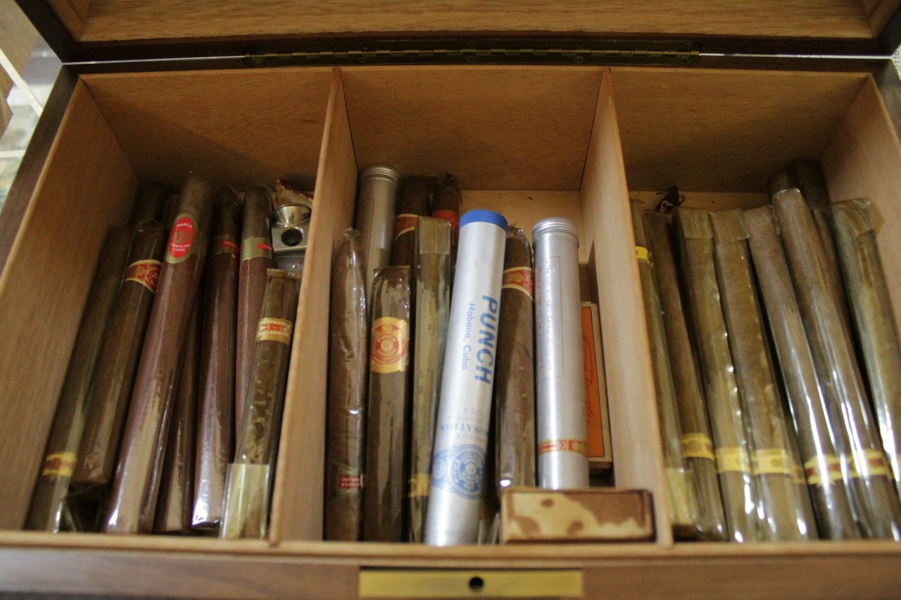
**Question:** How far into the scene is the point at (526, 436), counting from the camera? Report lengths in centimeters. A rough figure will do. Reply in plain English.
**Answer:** The point at (526, 436) appears at a camera distance of 39 centimeters.

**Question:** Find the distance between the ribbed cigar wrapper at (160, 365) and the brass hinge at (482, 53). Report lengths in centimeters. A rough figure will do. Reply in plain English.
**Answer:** The Euclidean distance from the ribbed cigar wrapper at (160, 365) to the brass hinge at (482, 53) measures 21 centimeters.

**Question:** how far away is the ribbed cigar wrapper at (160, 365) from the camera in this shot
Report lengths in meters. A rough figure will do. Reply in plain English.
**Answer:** From where the picture was taken, the ribbed cigar wrapper at (160, 365) is about 0.41 meters away.

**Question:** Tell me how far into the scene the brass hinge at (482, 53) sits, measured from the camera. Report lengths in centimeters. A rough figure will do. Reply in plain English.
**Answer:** Seen from the camera, the brass hinge at (482, 53) lies at a depth of 44 centimeters.

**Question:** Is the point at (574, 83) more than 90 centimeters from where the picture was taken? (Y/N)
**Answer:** N.

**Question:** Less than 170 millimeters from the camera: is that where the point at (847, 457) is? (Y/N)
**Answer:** N.

